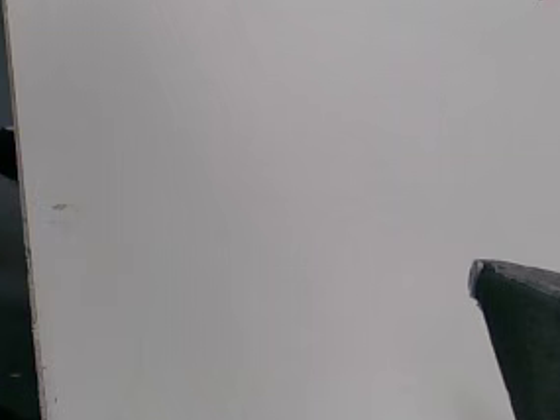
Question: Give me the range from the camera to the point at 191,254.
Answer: 19.2 centimeters

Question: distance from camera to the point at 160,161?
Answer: 20.9 centimeters

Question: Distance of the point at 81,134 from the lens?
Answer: 21.7 centimeters

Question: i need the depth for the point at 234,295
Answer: 18.4 centimeters

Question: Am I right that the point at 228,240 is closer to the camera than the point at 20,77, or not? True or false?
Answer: true

